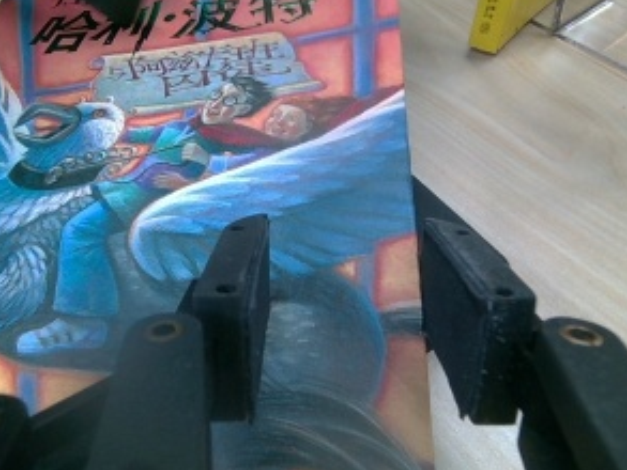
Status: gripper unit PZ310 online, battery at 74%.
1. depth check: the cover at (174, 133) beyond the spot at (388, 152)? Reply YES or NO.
YES
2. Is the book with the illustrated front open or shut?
It looks shut
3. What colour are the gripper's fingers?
The gripper's fingers are black.
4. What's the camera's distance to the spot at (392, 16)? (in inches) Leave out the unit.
5.5
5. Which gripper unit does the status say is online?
PZ310
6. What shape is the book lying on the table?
Rectangular
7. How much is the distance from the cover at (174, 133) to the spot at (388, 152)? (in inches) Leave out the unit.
2.5
